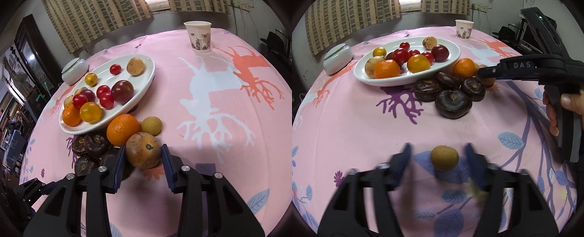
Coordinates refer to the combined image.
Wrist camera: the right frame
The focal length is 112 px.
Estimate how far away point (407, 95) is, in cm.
17.3
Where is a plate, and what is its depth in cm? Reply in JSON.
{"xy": [452, 54], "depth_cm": 23.7}
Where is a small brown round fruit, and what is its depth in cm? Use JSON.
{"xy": [444, 157], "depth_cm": 9.3}
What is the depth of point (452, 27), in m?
0.500
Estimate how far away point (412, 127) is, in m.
0.144
